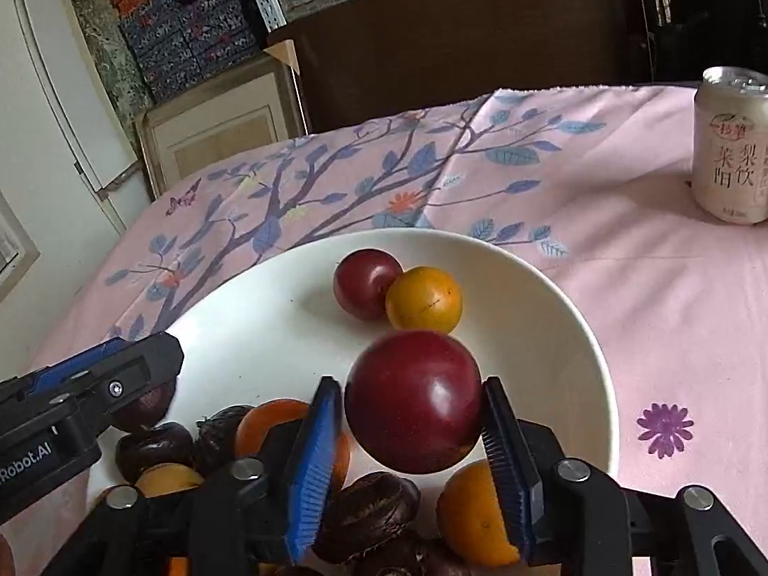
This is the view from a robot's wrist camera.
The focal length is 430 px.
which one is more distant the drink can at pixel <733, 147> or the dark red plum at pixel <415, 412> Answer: The drink can
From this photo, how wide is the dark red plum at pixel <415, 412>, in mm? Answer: 36 millimetres
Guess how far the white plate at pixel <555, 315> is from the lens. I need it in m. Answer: 0.176 metres
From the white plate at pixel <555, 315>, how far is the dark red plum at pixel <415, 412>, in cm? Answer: 9.8 centimetres
